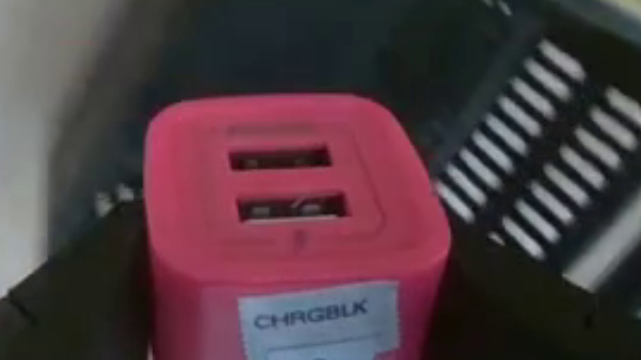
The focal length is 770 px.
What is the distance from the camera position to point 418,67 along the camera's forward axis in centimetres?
23.0

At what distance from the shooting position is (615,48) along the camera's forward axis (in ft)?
0.740

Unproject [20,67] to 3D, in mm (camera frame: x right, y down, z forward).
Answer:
(-71, -26, 172)

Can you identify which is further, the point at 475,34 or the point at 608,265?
the point at 608,265

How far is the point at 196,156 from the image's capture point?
0.299ft

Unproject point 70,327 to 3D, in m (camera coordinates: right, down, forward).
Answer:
(-0.022, 0.013, 0.068)

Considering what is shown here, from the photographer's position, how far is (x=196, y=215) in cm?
8.5

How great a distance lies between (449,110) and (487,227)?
37 mm

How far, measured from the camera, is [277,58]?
0.205 m

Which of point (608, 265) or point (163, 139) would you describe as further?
point (608, 265)

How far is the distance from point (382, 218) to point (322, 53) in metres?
0.129

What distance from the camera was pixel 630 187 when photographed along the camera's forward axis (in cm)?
22.6

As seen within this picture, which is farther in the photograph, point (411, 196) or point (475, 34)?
point (475, 34)

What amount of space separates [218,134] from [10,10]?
94 mm

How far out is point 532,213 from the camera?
0.241 meters

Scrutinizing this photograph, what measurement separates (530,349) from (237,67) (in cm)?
14.0

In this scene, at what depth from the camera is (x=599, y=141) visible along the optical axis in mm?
230

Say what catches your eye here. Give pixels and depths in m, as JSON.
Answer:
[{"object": "pink usb charger", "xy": [284, 287], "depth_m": 0.080}, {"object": "black basket", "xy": [391, 48], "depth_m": 0.221}]
